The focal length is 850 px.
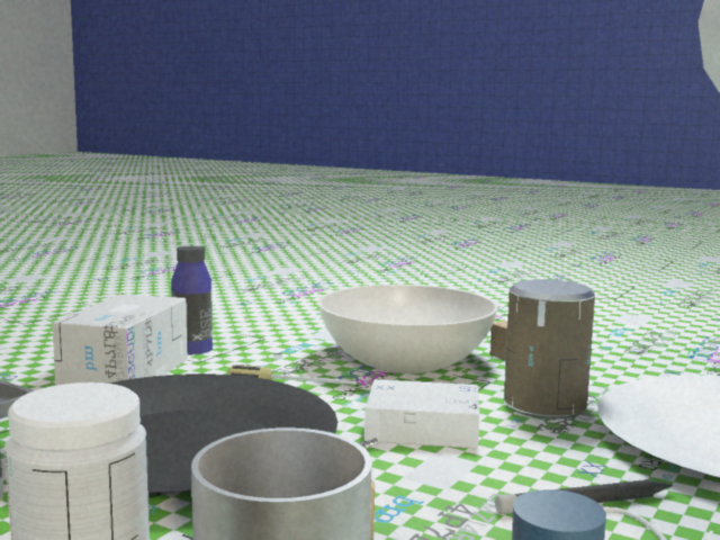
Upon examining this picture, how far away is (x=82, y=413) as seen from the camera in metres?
0.416

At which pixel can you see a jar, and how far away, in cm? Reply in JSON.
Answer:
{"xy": [77, 465], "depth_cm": 40.5}

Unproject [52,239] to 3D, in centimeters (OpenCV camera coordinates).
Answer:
(-59.8, -6.0, 166.0)

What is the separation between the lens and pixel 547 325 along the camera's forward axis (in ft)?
2.357

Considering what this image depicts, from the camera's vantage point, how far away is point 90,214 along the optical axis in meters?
2.036

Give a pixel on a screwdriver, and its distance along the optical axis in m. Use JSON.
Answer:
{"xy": [268, 374], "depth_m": 0.807}

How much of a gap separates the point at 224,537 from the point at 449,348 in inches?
18.07

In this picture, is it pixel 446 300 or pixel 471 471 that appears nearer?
pixel 471 471

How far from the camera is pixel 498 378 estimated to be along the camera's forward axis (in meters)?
0.846

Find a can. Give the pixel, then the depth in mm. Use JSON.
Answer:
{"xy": [548, 348], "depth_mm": 721}

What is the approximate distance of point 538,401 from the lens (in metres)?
0.732

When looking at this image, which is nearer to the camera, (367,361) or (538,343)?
(538,343)

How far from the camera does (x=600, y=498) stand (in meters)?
0.575

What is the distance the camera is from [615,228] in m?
1.931

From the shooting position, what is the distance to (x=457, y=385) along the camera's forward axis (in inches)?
28.88

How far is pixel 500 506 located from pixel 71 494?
0.279 m

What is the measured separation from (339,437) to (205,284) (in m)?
0.485

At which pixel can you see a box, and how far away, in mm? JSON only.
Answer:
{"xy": [423, 414], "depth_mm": 670}

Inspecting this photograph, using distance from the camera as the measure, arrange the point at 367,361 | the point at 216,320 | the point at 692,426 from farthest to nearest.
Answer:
the point at 216,320
the point at 367,361
the point at 692,426

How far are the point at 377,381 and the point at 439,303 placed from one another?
0.795 ft

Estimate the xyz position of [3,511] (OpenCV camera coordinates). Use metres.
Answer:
(-0.232, 0.157, 0.556)
